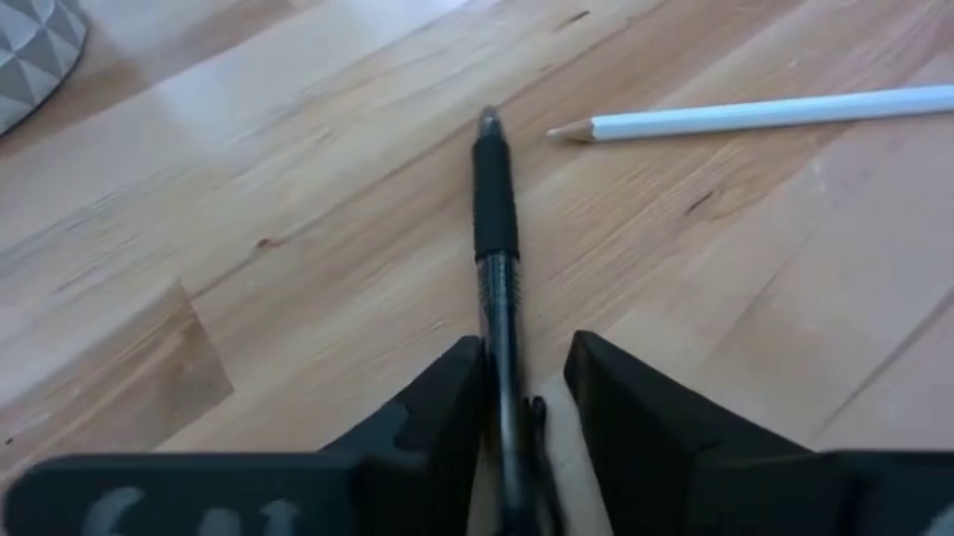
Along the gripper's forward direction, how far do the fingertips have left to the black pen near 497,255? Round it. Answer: 1 centimetre more.
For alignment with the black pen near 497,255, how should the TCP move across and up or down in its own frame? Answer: Go 0.3 inches to the left and 0.8 inches up.
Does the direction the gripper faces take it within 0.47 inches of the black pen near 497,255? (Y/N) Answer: N
